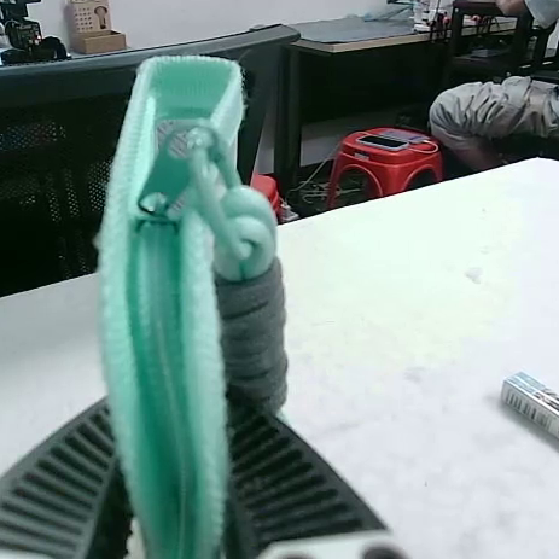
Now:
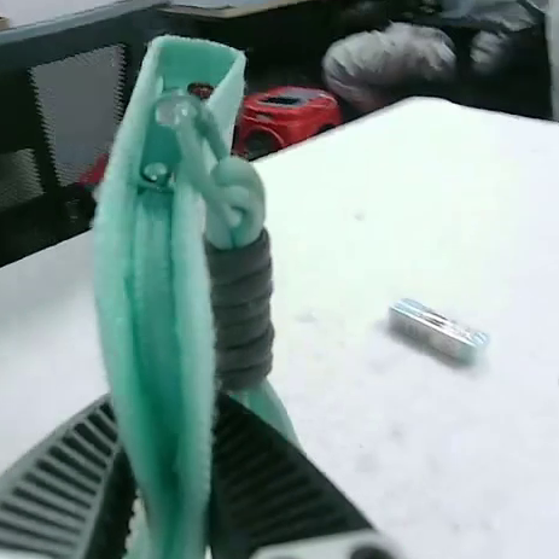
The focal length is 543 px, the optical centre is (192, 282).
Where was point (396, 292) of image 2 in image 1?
[514, 367]
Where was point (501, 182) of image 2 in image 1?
out of view
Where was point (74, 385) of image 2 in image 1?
hidden
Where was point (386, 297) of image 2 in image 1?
[503, 370]
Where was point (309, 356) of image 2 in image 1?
[409, 418]
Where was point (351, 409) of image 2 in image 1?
[455, 486]
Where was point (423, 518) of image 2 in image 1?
out of view
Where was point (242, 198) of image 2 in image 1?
moved
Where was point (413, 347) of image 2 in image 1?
[529, 428]
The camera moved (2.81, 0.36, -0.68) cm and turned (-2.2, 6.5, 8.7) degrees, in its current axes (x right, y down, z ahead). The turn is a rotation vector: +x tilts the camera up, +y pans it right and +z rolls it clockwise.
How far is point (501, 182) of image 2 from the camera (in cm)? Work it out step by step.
Same point in image 1: out of view, so can't triangulate
Depth by eye ≈ 52.3 cm
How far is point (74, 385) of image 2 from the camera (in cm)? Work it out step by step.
Same point in image 1: hidden, so can't triangulate
Depth by eye ≈ 34.2 cm
